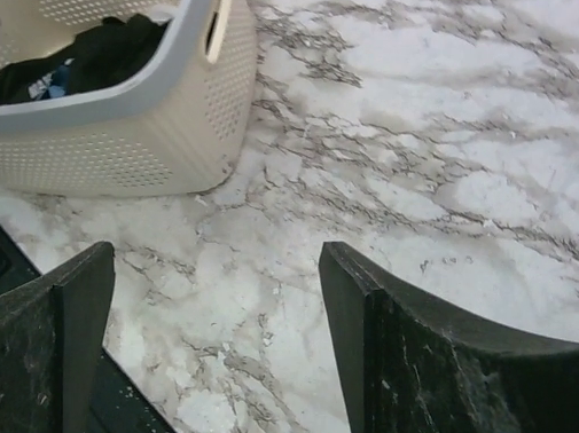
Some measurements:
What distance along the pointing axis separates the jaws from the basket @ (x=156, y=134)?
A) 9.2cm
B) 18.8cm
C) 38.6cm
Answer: B
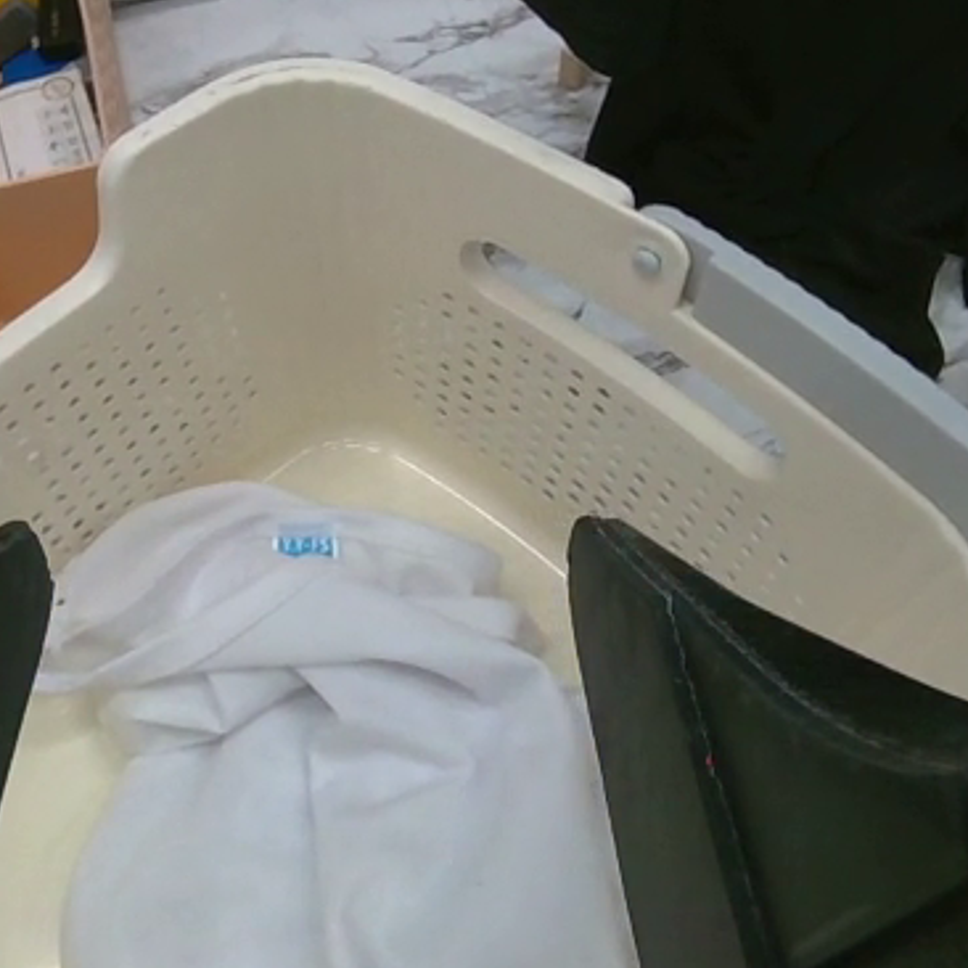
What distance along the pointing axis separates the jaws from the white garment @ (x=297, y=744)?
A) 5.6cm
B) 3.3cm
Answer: A
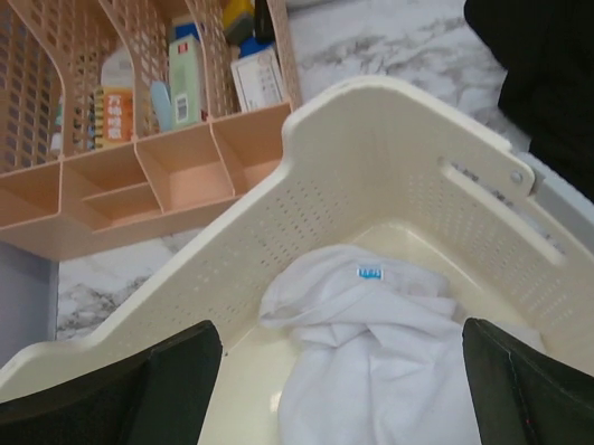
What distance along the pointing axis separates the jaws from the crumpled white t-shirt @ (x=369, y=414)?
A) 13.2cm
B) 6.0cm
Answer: B
